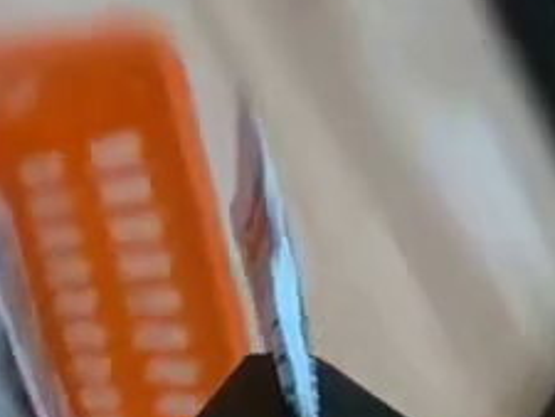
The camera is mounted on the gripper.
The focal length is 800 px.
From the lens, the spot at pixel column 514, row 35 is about 290 mm away.
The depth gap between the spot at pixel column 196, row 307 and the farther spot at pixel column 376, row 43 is 108 mm.
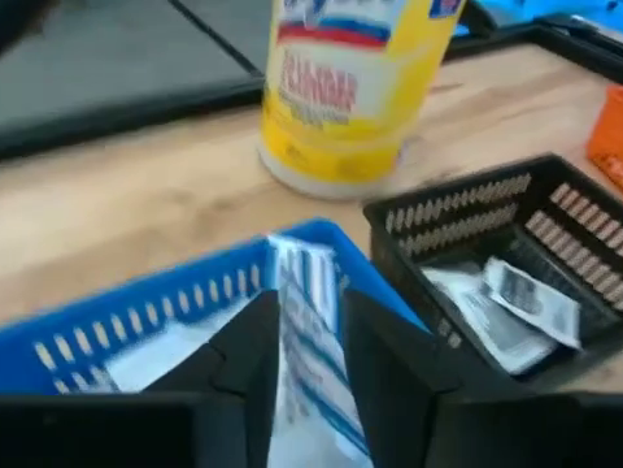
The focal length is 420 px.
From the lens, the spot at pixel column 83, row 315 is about 162 mm away.
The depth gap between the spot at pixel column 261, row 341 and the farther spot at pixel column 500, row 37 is 488 mm.
